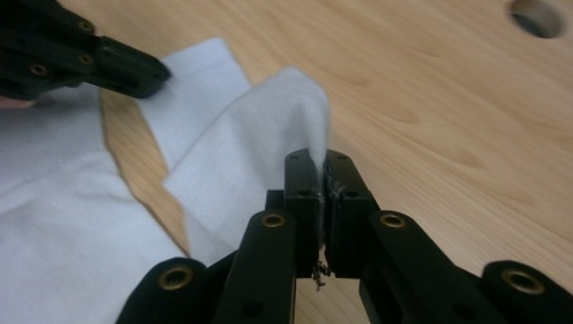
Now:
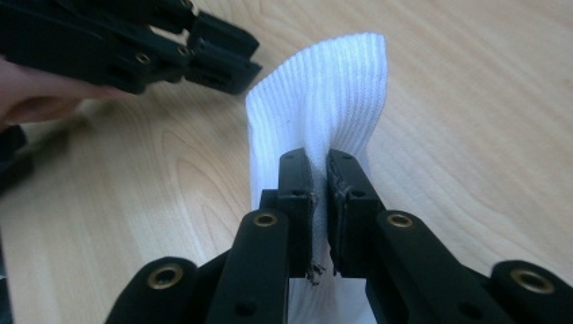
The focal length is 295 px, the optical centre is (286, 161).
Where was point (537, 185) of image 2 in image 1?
[237, 88]
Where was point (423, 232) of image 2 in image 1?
on the gripper
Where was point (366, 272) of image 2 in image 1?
on the gripper
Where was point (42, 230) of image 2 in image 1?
out of view
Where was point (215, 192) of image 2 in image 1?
out of view
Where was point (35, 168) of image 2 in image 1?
out of view
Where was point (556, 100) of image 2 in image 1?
[259, 26]
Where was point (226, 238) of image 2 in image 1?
out of view
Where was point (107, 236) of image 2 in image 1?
out of view
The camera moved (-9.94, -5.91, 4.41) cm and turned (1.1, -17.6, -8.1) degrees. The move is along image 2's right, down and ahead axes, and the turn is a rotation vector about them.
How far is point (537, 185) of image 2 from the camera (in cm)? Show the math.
Match in image 1: (237, 88)
Lens distortion: small
Corrected for the turn = (237, 88) rotated by (-1.1, 17.6, 8.1) degrees = (338, 94)
Parallax in x = 338 - 537 = -199 px
Pixels from centre = 338 - 286 = 52 px
Depth = (focal length * move right - pixels from centre * move ahead) / parallax = (295 * (-9.94) - 52 * 4.41) / (-199) = (-2932.3 - 229.32) / (-199) = -3161.62 / (-199) = 15.9 cm
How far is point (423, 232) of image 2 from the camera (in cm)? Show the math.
Match in image 1: it moves with the camera, so can't triangulate
Estimated depth ≈ 6.5 cm
